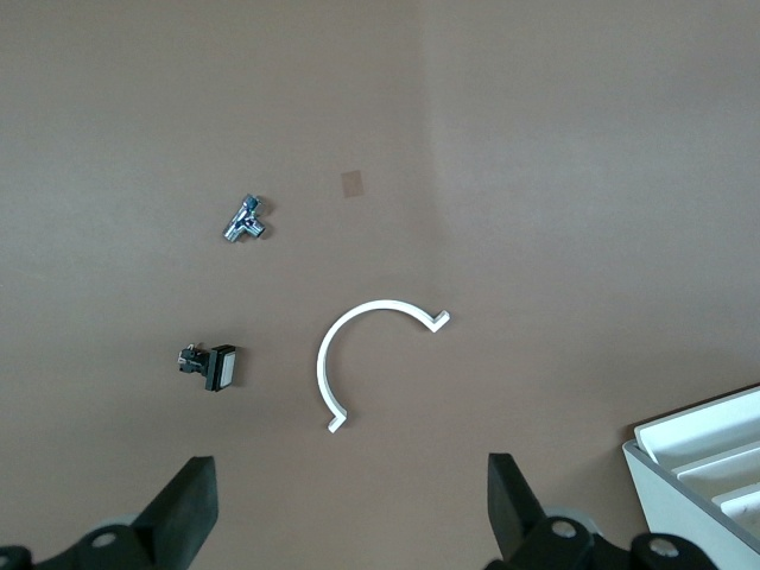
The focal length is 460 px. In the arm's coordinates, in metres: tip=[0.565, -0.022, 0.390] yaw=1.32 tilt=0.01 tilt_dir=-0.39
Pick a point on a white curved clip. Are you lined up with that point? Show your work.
White curved clip: pixel (375, 305)
Spot straight below the gripper: (376, 309)
Error right in the picture: about -0.001 m
Error up in the picture: about 0.006 m
Picture right, in the arm's axes = (cos(yaw), sin(yaw)) = (cos(1.32), sin(1.32)) = (0.248, 0.969)
Picture up, in the arm's axes = (-sin(yaw), cos(yaw)) = (-0.969, 0.248)
Move = error right * picture right + error up * picture up = -0.001 * (0.248, 0.969) + 0.006 * (-0.969, 0.248) = (-0.006, 0.001) m
Goal = tip + move = (0.565, -0.022) + (-0.006, 0.001) = (0.559, -0.021) m
Distance to move = sqrt((-0.006)^2 + 0.001^2) = 0.006 m
Lined up (within 0.02 m)? 0.006 < 0.02, so yes
